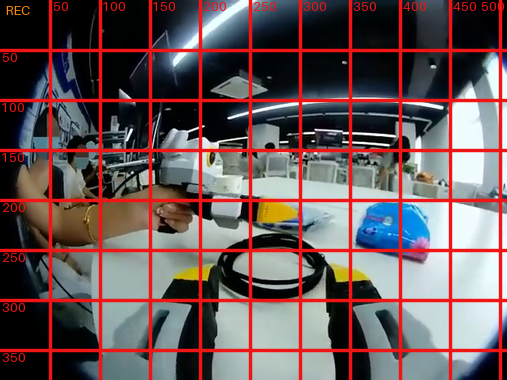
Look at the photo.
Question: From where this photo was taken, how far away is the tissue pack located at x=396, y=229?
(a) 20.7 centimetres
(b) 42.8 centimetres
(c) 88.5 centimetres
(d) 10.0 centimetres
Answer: (a) 20.7 centimetres

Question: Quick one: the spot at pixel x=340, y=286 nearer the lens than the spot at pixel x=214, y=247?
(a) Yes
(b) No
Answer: (a) Yes

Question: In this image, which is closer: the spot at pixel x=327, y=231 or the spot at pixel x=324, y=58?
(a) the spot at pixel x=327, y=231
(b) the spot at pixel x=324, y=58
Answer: (a) the spot at pixel x=327, y=231

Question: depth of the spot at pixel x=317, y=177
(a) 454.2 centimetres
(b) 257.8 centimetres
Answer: (b) 257.8 centimetres

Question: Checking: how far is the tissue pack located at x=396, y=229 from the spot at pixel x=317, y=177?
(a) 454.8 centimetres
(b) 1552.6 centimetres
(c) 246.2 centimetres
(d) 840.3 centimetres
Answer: (c) 246.2 centimetres

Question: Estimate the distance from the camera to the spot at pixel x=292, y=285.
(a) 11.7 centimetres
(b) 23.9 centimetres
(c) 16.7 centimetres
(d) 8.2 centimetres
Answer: (c) 16.7 centimetres

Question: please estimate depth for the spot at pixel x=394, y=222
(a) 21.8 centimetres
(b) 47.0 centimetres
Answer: (a) 21.8 centimetres

